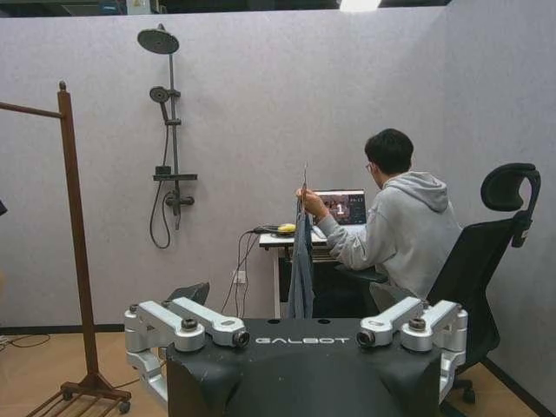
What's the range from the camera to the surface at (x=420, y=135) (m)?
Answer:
2.29 metres
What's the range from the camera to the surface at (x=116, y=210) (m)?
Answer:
2.37 metres
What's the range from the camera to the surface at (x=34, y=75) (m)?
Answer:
2.28 metres
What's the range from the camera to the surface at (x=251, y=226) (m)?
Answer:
2.37 metres
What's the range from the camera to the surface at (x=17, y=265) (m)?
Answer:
2.44 metres
